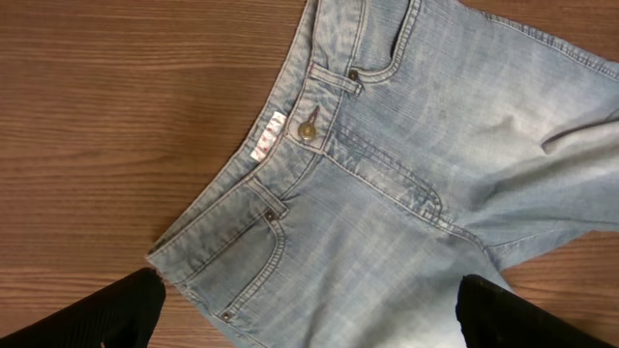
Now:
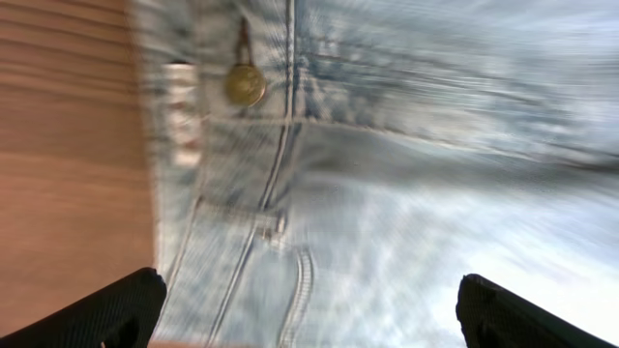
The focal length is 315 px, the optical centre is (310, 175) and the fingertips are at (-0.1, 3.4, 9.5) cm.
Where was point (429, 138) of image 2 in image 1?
[375, 186]
